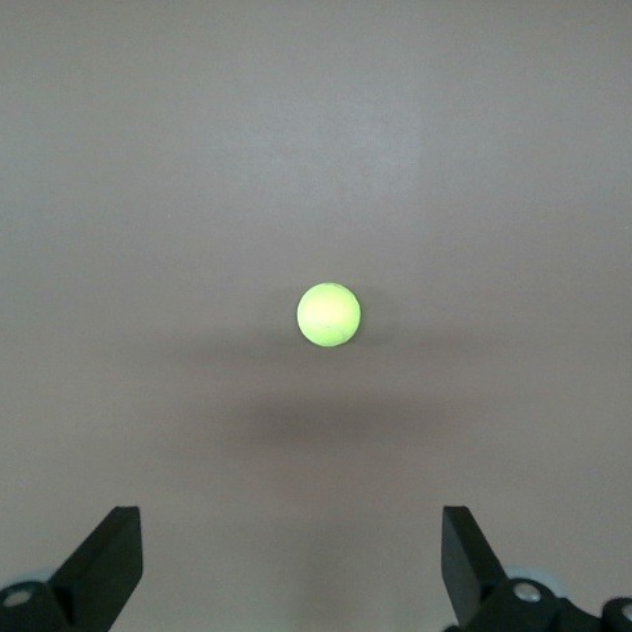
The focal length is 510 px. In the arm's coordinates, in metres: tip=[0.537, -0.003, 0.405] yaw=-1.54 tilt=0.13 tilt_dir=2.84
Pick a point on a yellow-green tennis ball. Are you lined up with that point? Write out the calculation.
Yellow-green tennis ball: at (328, 308)
Spot straight below the gripper: (330, 309)
Error right in the image ≈ -0.001 m
Error up in the image ≈ 0.000 m
Image right, in the arm's axes = (cos(yaw), sin(yaw)) = (cos(-1.54), sin(-1.54)) = (0.031, -1.000)
Image up, in the arm's axes = (-sin(yaw), cos(yaw)) = (1.000, 0.031)
Move = error right · image right + error up · image up = -0.001 · (0.031, -1.000) + 0.000 · (1.000, 0.031) = (0.000, 0.001) m
Goal = tip + move = (0.537, -0.003) + (0.000, 0.001) = (0.537, -0.002) m
Distance to move = √(0.000² + 0.001²) = 0.001 m
Lined up (within 0.02 m)? 0.001 < 0.02, so yes
